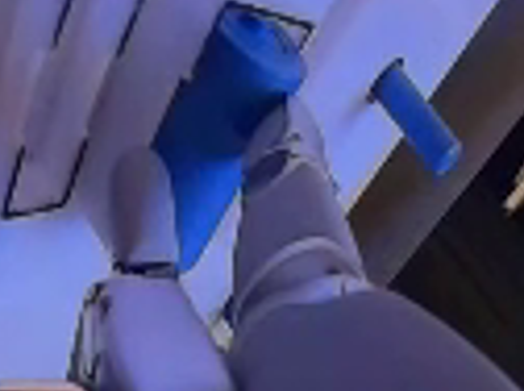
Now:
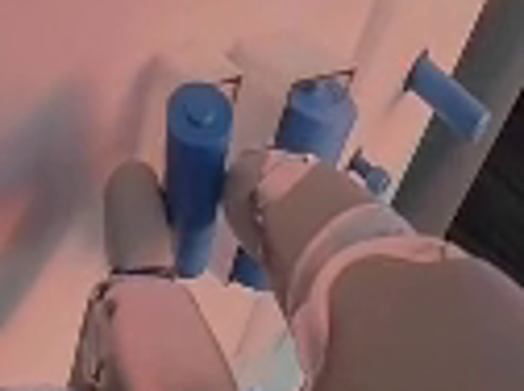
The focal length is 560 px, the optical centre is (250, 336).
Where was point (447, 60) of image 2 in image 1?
[423, 81]
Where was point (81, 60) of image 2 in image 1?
out of view
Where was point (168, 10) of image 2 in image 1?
out of view
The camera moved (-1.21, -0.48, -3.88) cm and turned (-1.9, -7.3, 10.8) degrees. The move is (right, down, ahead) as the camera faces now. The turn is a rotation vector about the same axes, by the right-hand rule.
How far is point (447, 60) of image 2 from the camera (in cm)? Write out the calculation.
Match in image 1: (423, 81)
Lens distortion: too large to triangulate
Depth by eye ~ 30.5 cm
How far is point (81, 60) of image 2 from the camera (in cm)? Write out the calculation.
Match in image 1: out of view, so can't triangulate
Depth by eye ~ 11.4 cm
